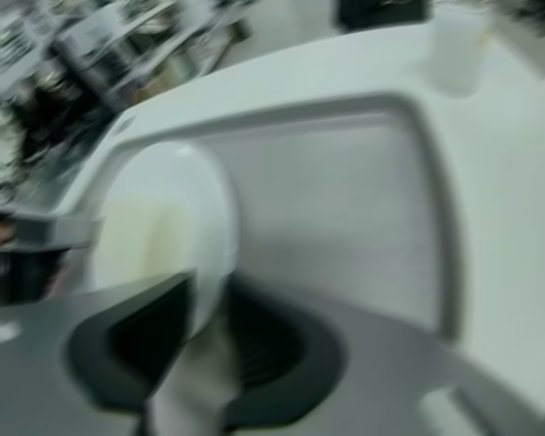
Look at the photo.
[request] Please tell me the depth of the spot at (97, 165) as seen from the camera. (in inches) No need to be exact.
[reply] 9 inches
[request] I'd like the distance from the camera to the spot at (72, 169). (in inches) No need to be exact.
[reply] 49 inches
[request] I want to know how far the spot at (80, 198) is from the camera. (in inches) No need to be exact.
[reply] 8 inches
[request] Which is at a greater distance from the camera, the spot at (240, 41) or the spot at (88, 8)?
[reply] the spot at (240, 41)
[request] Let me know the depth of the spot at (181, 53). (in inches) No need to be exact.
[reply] 45 inches
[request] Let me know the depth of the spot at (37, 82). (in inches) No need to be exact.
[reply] 34 inches
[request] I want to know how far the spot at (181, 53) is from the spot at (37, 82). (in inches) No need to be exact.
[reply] 64 inches
